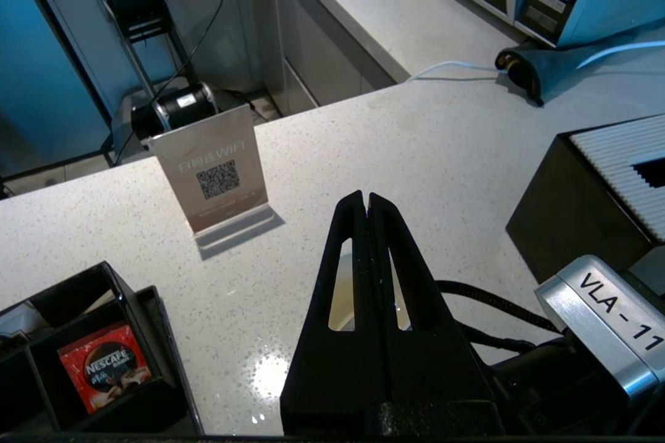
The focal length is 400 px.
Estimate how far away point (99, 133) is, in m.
1.761
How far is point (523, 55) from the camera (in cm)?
63.4
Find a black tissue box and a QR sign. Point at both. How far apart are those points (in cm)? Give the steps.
Black tissue box: pixel (646, 180), depth ≈ 35.1 cm
QR sign: pixel (213, 176), depth ≈ 44.3 cm
Gap across the image ≈ 40.8 cm
Depth gap = 44.3 - 35.1 = 9.2 cm
Distance = √(gap across the image² + depth gap²) = √(40.8² + 9.2²) = 41.8 cm
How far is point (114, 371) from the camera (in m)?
0.359
